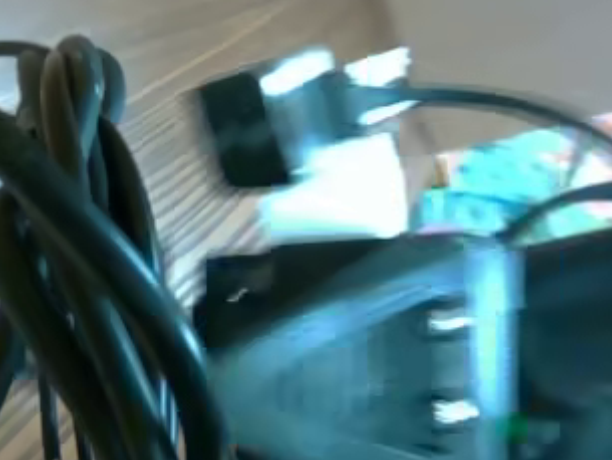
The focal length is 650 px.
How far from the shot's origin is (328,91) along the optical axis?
0.21 m

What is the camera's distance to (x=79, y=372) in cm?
7.0

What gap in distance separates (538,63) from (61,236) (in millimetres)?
827

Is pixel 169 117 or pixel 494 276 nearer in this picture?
pixel 494 276

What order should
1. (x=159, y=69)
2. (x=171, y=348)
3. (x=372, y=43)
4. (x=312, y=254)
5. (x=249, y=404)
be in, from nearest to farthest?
(x=171, y=348)
(x=249, y=404)
(x=312, y=254)
(x=159, y=69)
(x=372, y=43)

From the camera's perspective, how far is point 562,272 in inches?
9.34

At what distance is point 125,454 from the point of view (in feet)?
0.22

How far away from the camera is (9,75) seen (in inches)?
11.95

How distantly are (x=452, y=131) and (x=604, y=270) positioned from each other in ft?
2.24

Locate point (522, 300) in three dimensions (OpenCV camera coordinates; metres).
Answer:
(0.071, 0.024, 0.238)

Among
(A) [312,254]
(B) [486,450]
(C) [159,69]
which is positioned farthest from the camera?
(C) [159,69]

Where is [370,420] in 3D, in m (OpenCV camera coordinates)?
(0.014, 0.042, 0.150)

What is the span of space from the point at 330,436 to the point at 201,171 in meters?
0.32

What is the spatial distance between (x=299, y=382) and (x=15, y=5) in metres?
0.27

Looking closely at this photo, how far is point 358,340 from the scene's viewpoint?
0.491 feet

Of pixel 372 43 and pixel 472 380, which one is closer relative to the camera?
pixel 472 380

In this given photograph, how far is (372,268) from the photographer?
0.16 metres

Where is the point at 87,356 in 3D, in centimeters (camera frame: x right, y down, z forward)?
(-2.5, 1.4, 7.1)

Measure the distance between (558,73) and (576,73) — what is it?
0.059 ft

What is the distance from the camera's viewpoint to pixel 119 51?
379mm

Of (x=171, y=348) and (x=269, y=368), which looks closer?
(x=171, y=348)

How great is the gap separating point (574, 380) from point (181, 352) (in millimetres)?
195

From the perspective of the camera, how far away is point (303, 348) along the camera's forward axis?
0.14 meters
